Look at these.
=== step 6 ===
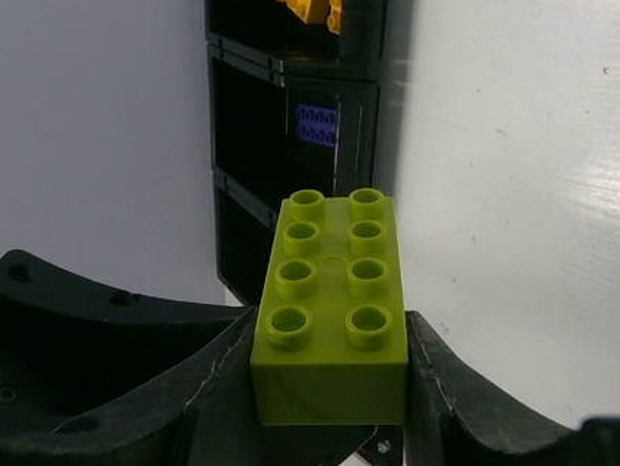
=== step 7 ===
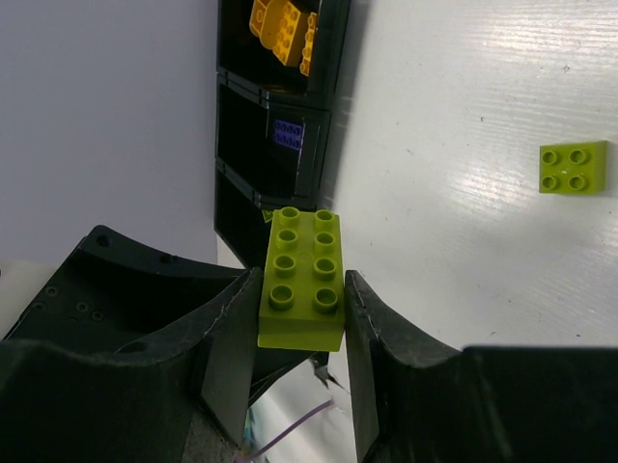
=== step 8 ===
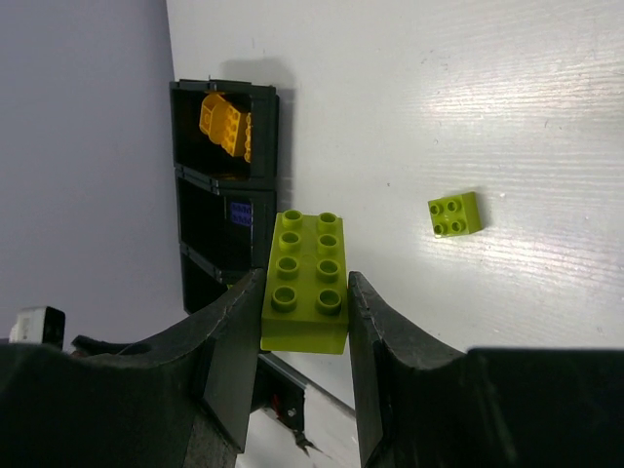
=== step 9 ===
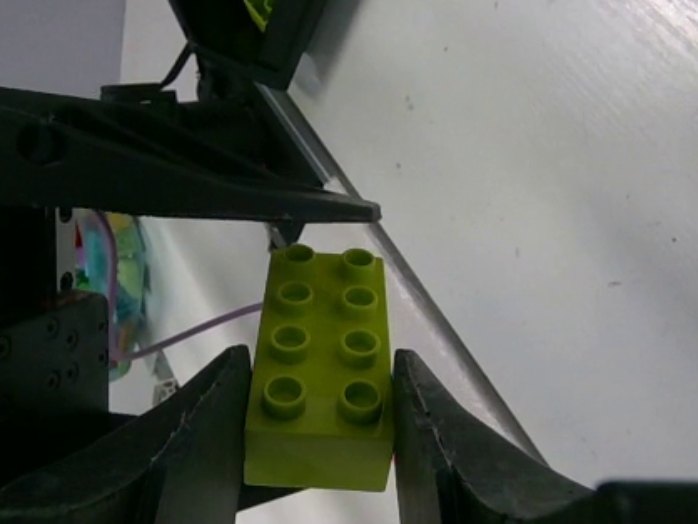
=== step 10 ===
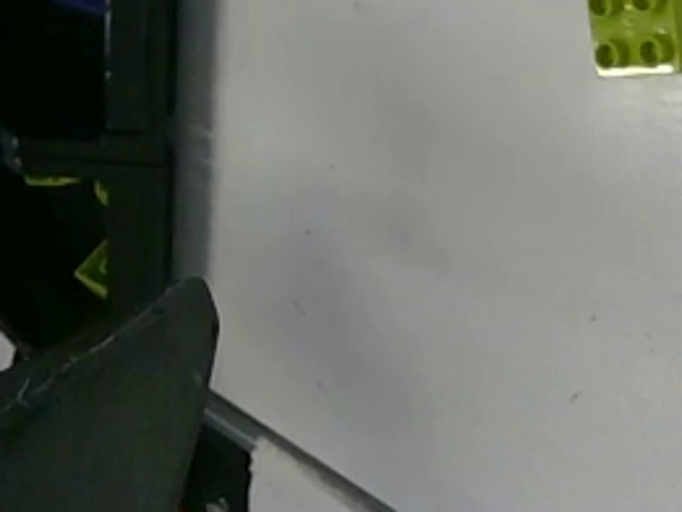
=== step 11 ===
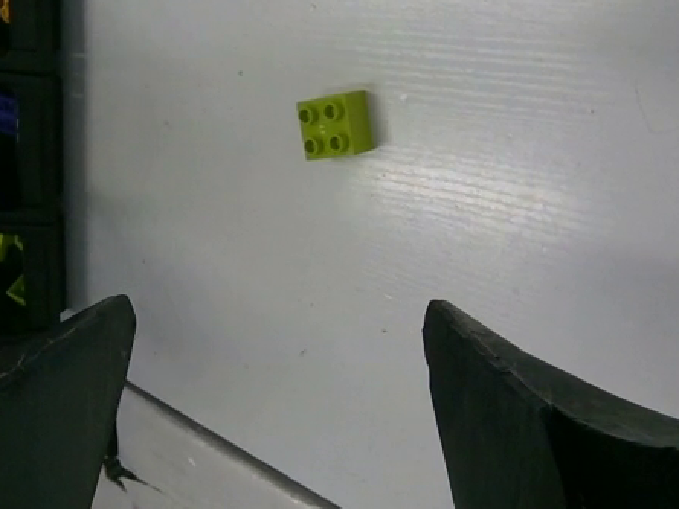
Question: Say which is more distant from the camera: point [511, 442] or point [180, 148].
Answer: Point [180, 148].

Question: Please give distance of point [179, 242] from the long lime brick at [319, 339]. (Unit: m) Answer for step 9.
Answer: 0.666 m.

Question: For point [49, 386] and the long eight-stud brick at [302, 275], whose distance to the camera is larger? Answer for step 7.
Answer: The long eight-stud brick at [302, 275].

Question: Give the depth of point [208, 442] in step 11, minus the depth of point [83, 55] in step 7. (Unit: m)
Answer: -0.093 m.

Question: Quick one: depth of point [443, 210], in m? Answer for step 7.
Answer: 0.341 m.

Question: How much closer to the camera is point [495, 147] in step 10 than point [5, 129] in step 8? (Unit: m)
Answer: 0.209 m.

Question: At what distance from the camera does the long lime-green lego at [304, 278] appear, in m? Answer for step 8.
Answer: 0.152 m.

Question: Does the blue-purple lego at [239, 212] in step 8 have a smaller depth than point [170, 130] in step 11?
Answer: No.

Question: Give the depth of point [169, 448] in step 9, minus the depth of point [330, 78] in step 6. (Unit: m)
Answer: -0.320 m.

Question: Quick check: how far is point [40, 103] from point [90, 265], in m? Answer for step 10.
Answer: 0.101 m.

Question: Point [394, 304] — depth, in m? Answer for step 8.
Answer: 0.386 m.

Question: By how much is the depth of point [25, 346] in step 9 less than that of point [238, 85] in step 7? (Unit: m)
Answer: 0.284 m.

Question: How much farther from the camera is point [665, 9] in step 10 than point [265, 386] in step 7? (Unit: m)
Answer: 0.110 m.

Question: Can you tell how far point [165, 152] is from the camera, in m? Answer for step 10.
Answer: 0.528 m.

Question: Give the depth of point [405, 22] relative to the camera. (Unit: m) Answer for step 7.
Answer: 0.334 m.

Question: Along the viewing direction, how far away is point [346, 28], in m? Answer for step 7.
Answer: 0.393 m.

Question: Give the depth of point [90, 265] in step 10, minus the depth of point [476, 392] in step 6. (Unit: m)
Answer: 0.509 m.

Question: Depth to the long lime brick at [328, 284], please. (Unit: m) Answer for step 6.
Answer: 0.138 m.

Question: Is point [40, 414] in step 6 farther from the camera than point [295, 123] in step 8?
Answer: No.

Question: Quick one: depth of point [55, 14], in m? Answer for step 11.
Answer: 0.414 m.

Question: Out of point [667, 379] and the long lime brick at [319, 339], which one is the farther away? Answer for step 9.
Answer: Point [667, 379].

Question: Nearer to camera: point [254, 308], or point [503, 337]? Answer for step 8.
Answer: Point [254, 308].

